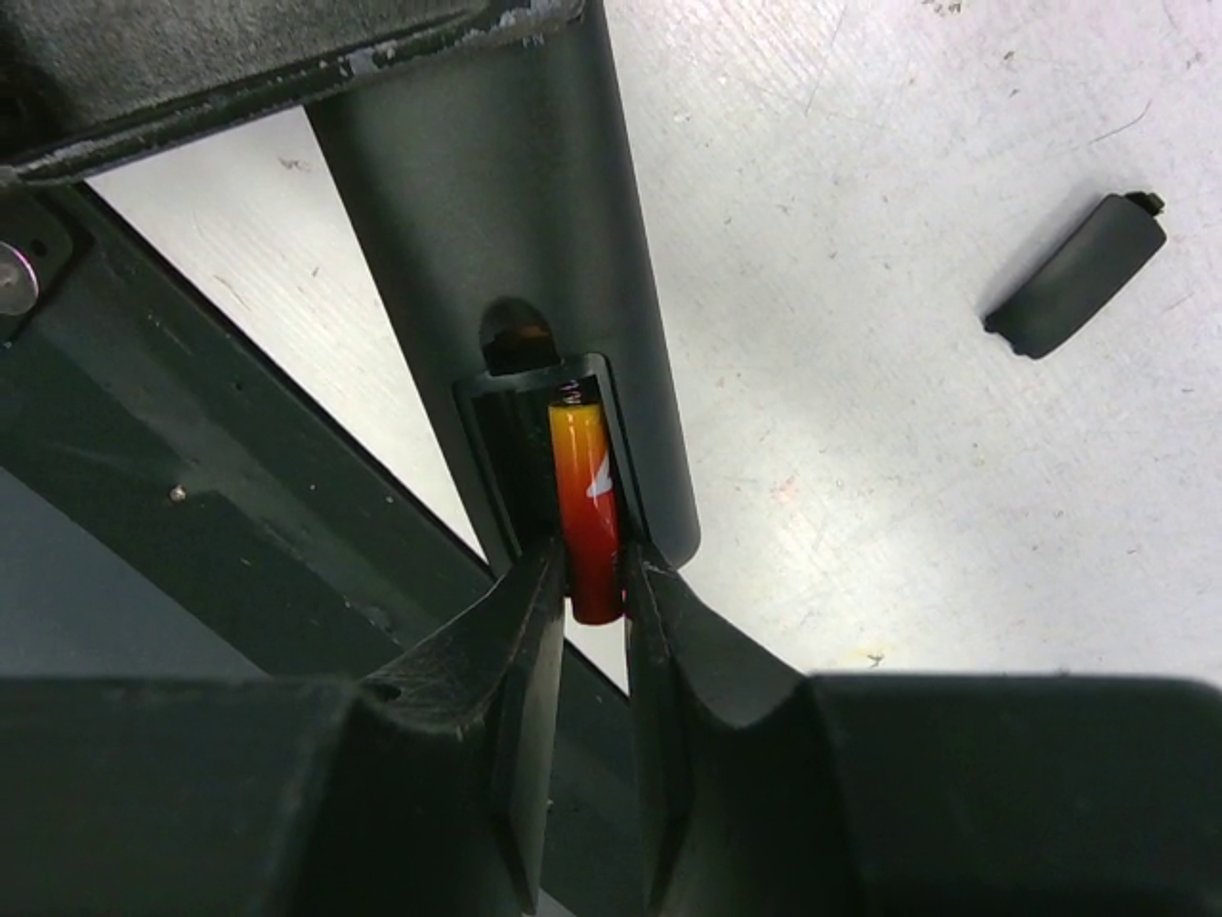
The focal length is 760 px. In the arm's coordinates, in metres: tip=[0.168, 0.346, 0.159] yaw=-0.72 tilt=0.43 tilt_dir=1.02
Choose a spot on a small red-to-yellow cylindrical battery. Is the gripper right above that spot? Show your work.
Small red-to-yellow cylindrical battery: at (585, 480)
Going straight down, the gripper lands at: (592, 550)
Offset right in the image ≈ -0.001 m
Offset up in the image ≈ 0.019 m
Image right, in the arm's axes = (cos(yaw), sin(yaw)) = (cos(-0.72), sin(-0.72)) = (0.752, -0.659)
Image up, in the arm's axes = (-sin(yaw), cos(yaw)) = (0.659, 0.752)
Move = offset right × image right + offset up × image up = -0.001 × (0.752, -0.659) + 0.019 × (0.659, 0.752) = (0.012, 0.015) m
Target = tip + move = (0.168, 0.346) + (0.012, 0.015) = (0.180, 0.361) m
Length of the move = √(0.012² + 0.015²) = 0.019 m
Lined up (within 0.02 m)? 0.019 < 0.02, so yes
